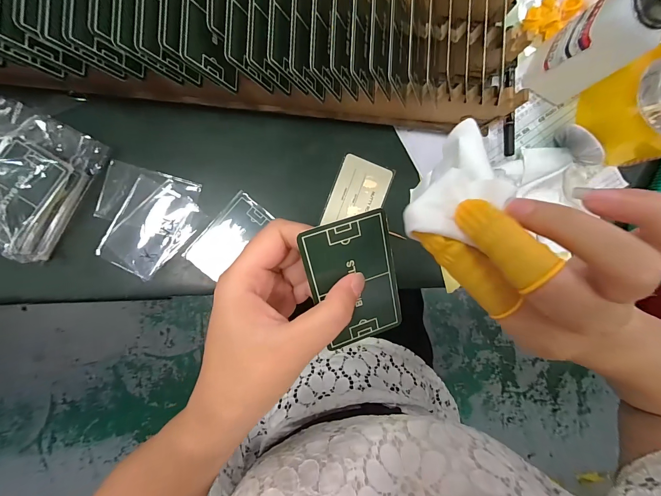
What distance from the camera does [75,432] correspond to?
3.298 feet

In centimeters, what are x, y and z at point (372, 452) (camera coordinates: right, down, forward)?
(3.5, 16.7, 25.1)

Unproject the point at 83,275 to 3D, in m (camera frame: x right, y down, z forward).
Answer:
(-0.238, 0.026, 0.296)

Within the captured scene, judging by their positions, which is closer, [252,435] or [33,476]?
[252,435]

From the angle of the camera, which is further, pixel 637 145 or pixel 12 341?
pixel 12 341

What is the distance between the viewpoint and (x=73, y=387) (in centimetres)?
100.4

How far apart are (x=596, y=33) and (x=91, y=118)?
468 mm

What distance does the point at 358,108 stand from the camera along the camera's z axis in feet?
0.99

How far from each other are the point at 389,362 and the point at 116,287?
0.33 m

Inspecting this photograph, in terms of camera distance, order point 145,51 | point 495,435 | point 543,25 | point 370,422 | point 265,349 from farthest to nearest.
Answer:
point 495,435 → point 543,25 → point 370,422 → point 145,51 → point 265,349

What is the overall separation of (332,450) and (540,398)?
1252mm

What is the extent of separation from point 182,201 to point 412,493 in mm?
320

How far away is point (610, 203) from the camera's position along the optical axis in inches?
4.82

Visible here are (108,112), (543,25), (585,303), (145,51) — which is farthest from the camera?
(543,25)

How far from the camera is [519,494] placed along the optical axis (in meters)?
0.21

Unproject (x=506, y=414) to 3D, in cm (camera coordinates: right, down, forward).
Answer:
(65.2, 61.4, 113.6)

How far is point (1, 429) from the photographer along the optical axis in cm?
100.0

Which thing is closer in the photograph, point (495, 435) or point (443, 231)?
point (443, 231)

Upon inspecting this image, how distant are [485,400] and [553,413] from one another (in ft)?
0.90

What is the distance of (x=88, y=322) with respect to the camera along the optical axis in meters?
1.02

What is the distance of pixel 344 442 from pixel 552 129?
39.2 cm

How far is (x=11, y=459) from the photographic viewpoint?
38.79 inches

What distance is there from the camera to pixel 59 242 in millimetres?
289
